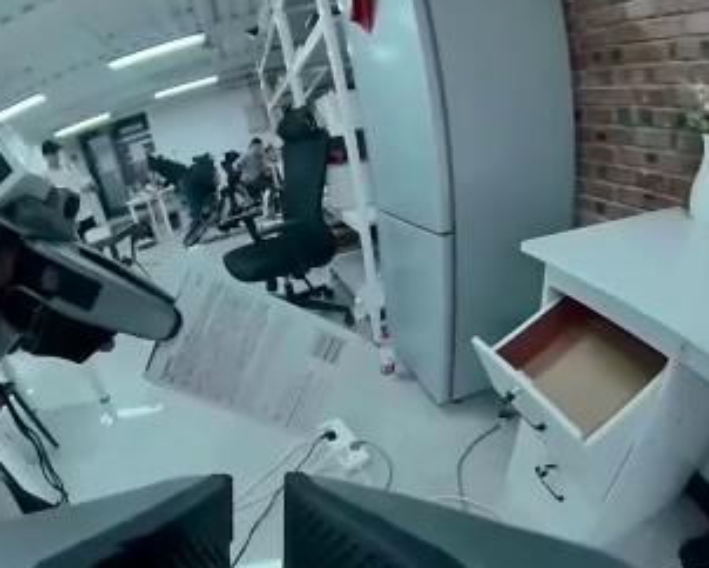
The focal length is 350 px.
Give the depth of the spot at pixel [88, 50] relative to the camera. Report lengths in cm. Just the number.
313.5
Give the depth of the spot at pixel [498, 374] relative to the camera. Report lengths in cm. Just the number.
74.8
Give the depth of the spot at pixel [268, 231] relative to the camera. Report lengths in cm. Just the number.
181.3
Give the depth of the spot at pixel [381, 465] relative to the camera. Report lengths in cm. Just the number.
123.2
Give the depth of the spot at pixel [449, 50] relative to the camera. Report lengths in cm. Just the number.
93.5
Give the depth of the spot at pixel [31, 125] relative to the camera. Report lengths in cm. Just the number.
353.5
